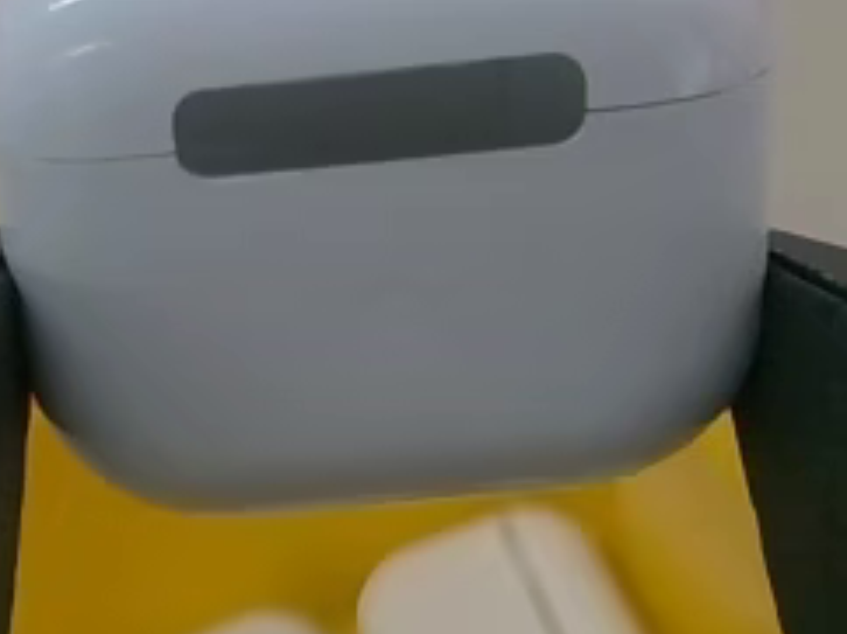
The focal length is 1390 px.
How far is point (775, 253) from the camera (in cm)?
8.8
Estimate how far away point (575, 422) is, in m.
0.09
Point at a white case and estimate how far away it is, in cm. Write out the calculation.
Location: (379, 152)
Opposite edges: (4, 217), (760, 143)
Size in the image = sqrt((760 - 4)^2 + (217 - 143)^2) = 760 px
True size ≈ 4.7 cm
Distance = focal length * true size / size in the image = 1390 * 4.7 / 760 = 8.6 cm
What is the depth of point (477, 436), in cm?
8.9
